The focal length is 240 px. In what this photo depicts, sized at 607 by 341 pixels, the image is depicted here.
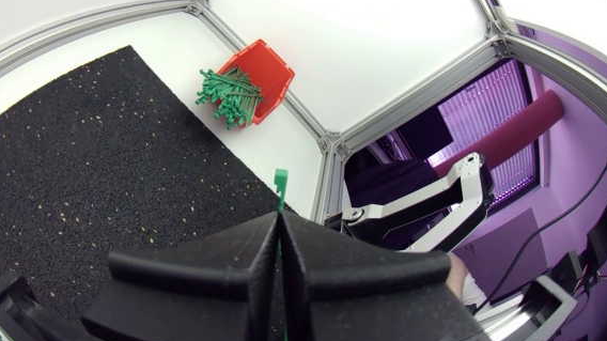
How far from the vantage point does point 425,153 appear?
200.1 centimetres

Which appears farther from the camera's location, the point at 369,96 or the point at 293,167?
the point at 369,96

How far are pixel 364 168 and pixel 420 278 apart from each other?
1.246 metres

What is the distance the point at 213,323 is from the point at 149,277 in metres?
0.017

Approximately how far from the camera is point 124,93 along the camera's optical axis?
0.321 meters

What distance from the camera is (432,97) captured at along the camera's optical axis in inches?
27.10

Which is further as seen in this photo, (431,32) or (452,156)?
(452,156)

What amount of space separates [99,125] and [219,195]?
23.9 centimetres

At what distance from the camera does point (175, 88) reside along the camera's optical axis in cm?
43.9

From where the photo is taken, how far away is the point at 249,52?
55.9 cm

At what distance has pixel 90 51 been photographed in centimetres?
28.4

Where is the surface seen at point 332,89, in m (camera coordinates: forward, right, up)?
(0.767, 0.101, 0.266)

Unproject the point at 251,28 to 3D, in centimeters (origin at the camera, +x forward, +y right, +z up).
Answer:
(66.9, -15.9, 45.6)

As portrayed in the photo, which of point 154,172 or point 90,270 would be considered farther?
point 154,172

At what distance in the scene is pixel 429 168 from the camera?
3.300 ft

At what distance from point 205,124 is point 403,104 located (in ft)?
1.968

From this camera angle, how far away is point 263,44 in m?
0.594

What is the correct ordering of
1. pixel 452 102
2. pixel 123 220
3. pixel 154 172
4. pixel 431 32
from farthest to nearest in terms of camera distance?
pixel 452 102 > pixel 431 32 > pixel 154 172 > pixel 123 220

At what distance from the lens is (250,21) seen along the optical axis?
25.84 inches

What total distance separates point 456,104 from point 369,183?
79.16 inches

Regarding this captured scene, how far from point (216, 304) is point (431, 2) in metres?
0.823

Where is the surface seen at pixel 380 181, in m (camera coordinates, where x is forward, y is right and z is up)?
(1.103, 0.366, -0.054)

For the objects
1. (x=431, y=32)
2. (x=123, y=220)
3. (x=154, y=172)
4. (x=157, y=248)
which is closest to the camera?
(x=123, y=220)
